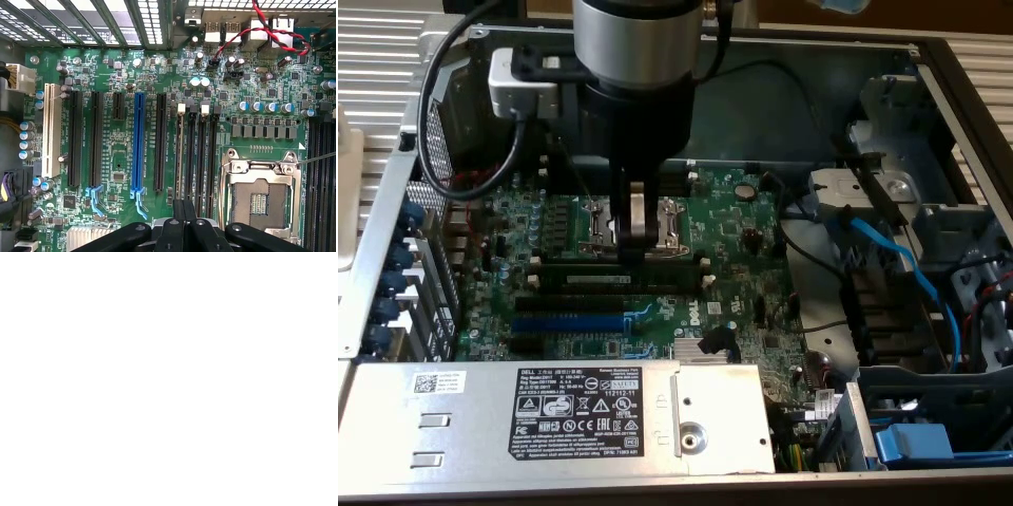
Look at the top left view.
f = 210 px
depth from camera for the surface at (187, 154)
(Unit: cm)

approximately 19.6 cm

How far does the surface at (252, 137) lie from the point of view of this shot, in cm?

approximately 19.6 cm

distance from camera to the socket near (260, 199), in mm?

approximately 194 mm

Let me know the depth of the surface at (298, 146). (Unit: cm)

approximately 19.5 cm

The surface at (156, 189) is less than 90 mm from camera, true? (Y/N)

N

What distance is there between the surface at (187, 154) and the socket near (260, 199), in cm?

approximately 8.1 cm

